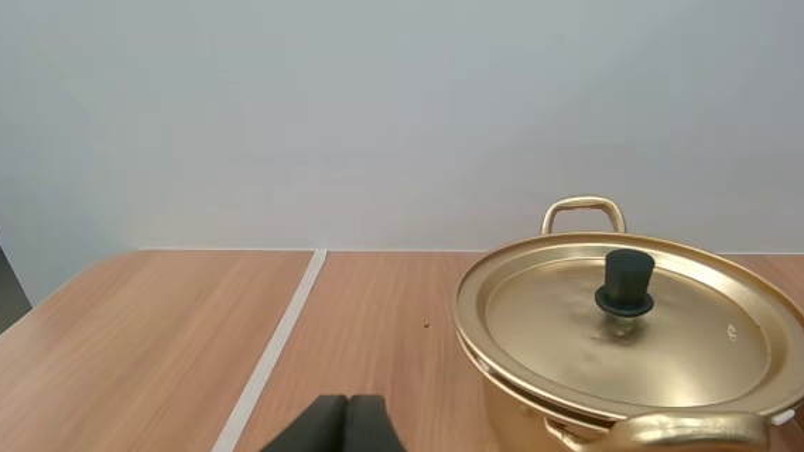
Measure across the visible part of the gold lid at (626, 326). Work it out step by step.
True size ≈ 16.8 cm
Edge pixels: (485, 256), (789, 408)
Size in pixels = √((789 − 485)² + (408 − 256)²) = 340 px
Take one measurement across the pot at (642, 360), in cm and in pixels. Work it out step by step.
True size ≈ 16.0 cm
Edge pixels: (460, 282), (768, 438)
Size in pixels = √((768 − 460)² + (438 − 282)²) = 345 px
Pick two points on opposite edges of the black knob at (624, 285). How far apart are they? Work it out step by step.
True size ≈ 3.3 cm
Edge pixels: (624, 249), (624, 317)
Size in pixels = 317 − 249 = 68 px
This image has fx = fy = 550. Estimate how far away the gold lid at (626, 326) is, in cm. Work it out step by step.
Distance from the camera = focal length × true size / size in pixels = 550 × 16.8 / 340 = 27.2 cm
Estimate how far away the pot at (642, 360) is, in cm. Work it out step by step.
Distance from the camera = focal length × true size / size in pixels = 550 × 16.0 / 345 = 25.5 cm
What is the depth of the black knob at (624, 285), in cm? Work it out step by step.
Distance from the camera = focal length × true size / size in pixels = 550 × 3.3 / 68 = 26.7 cm
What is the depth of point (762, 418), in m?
0.185
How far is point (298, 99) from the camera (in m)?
0.441
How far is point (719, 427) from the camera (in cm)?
18.1
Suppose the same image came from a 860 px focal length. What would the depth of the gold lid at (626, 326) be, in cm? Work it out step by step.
Distance from the camera = focal length × true size / size in pixels = 860 × 16.8 / 340 = 42.5 cm
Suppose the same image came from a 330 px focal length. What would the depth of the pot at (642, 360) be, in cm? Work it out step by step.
Distance from the camera = focal length × true size / size in pixels = 330 × 16.0 / 345 = 15.3 cm
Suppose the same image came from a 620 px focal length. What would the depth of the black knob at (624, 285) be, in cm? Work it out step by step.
Distance from the camera = focal length × true size / size in pixels = 620 × 3.3 / 68 = 30.1 cm
